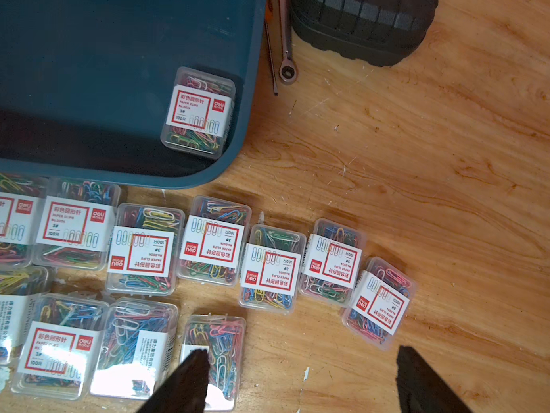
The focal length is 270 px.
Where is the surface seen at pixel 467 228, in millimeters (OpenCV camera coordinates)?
(222, 24, 282)

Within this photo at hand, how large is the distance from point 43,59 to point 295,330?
1.082 feet

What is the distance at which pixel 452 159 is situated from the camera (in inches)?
11.43

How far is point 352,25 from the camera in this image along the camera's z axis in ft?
0.798

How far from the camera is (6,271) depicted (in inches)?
9.23

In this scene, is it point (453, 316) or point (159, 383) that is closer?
point (159, 383)

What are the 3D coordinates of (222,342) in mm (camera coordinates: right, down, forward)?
(-44, 109, 235)

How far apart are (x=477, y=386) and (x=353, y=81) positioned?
341 mm

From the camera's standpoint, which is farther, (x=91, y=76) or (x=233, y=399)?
(x=91, y=76)

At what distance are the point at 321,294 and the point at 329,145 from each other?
0.143 meters

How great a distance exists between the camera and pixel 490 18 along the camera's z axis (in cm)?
31.4

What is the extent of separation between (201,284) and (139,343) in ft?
0.203

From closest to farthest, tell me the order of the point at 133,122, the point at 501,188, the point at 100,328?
1. the point at 100,328
2. the point at 133,122
3. the point at 501,188

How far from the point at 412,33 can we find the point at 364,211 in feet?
0.537

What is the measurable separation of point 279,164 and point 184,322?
168 millimetres

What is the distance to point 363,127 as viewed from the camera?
0.944 feet

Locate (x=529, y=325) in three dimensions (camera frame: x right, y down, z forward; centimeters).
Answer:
(29.6, 12.9, 27.4)

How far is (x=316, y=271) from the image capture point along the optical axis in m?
0.241

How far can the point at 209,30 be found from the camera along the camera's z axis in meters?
0.283

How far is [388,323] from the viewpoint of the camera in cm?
23.9

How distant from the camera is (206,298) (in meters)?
0.259

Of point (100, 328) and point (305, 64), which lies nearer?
point (100, 328)

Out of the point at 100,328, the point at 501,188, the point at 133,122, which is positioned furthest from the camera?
the point at 501,188
